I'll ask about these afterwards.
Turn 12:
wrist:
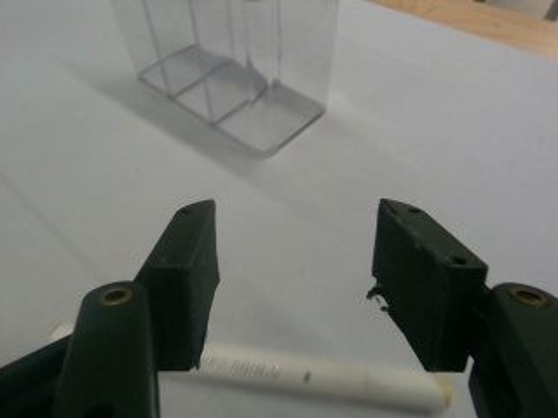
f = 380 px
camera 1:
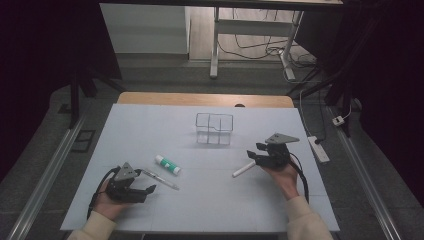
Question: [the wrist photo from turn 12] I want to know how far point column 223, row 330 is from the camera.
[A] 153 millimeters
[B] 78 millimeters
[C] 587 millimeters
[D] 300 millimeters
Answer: A

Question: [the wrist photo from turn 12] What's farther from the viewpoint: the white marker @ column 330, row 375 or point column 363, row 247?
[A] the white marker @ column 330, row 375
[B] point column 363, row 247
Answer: B

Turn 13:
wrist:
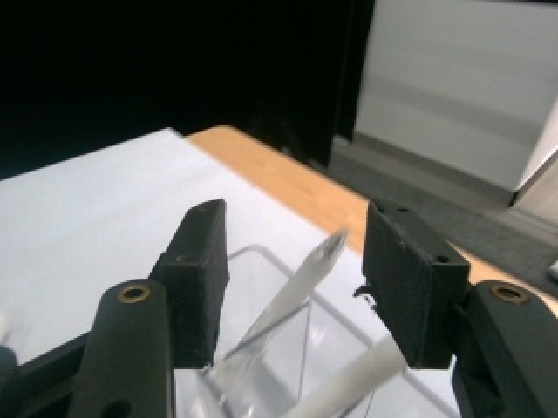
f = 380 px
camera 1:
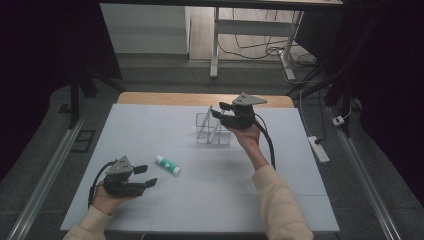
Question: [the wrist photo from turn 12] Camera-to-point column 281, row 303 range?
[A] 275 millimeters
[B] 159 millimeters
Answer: B

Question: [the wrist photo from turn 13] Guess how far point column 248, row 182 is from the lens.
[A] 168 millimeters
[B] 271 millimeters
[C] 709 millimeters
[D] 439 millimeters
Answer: D

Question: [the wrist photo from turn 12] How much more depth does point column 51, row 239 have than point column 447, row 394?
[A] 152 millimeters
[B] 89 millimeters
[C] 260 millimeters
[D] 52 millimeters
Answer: D

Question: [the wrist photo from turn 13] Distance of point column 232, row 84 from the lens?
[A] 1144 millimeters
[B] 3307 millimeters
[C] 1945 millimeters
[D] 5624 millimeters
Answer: A

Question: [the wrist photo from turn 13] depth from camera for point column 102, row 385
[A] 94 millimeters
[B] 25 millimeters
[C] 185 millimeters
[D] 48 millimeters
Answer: D

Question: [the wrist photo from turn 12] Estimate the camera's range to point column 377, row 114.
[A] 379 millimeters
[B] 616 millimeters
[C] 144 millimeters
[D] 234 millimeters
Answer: D

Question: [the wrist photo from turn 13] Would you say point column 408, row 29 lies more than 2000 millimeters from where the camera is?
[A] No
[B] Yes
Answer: A

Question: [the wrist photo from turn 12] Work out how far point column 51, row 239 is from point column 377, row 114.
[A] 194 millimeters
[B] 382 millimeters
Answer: A

